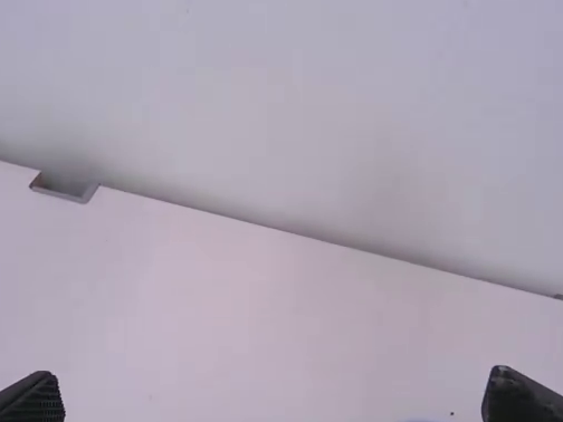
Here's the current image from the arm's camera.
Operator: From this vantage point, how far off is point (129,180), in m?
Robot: ~0.489 metres
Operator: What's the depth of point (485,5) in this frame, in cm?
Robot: ~31.8 centimetres
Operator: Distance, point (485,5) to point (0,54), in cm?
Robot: ~41.7 centimetres
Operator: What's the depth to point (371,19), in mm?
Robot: ~337 millimetres
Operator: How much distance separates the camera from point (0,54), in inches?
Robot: ~16.0 inches
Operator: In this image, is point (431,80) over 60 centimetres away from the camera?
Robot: No
